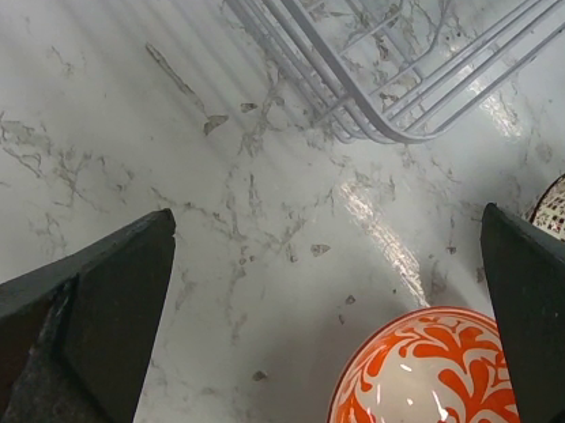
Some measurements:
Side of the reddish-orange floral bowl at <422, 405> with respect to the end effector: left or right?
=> Right!
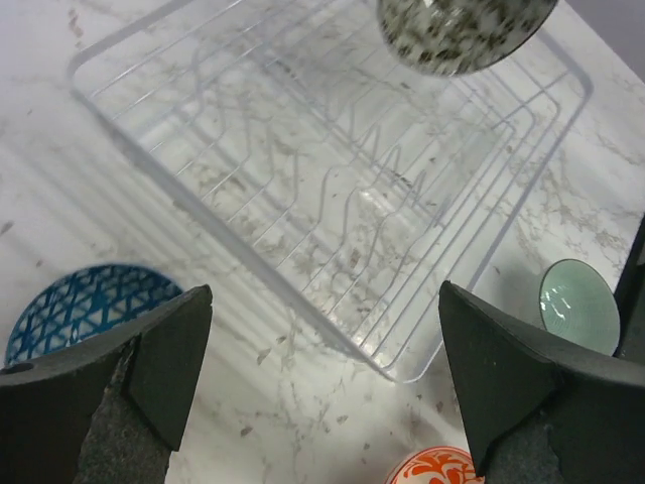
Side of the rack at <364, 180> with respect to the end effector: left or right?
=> Right!
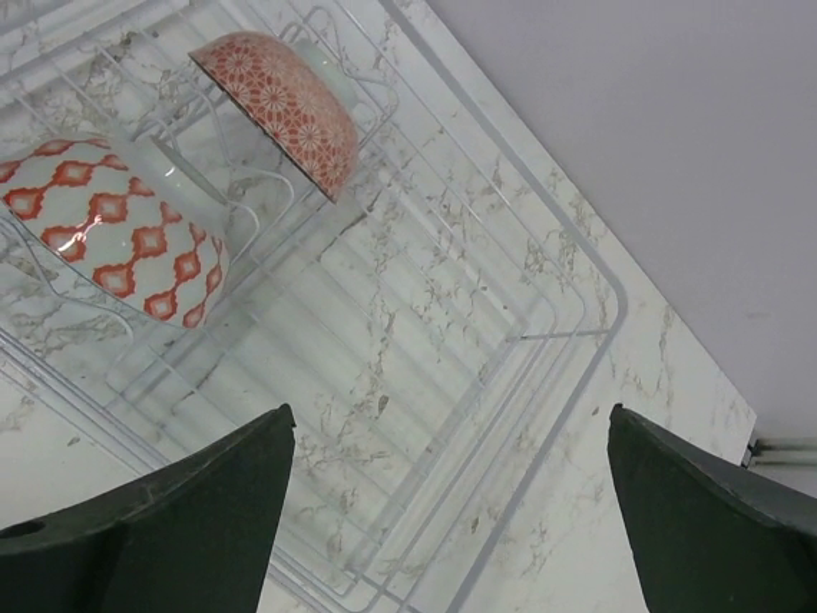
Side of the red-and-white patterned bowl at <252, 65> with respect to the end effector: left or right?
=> Left!
